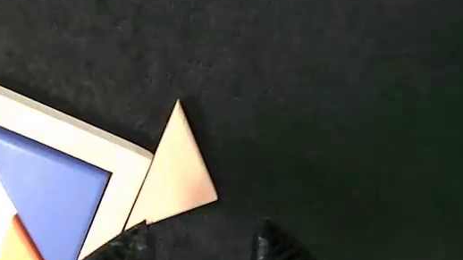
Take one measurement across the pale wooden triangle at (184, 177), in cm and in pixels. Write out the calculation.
Real span ≈ 2.3 cm
Opposite edges: (151, 164), (216, 190)
Apparent span = √((216 - 151)² + (190 - 164)²) = 70 px
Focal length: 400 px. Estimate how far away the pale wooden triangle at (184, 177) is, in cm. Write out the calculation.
Distance = focal length × real span / apparent span = 400 × 2.3 / 70 = 13.1 cm
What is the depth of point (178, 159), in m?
0.132
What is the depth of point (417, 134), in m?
0.137
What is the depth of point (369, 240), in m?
0.150
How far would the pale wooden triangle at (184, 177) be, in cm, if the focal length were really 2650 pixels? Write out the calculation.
Distance = focal length × real span / apparent span = 2650 × 2.3 / 70 = 87.1 cm
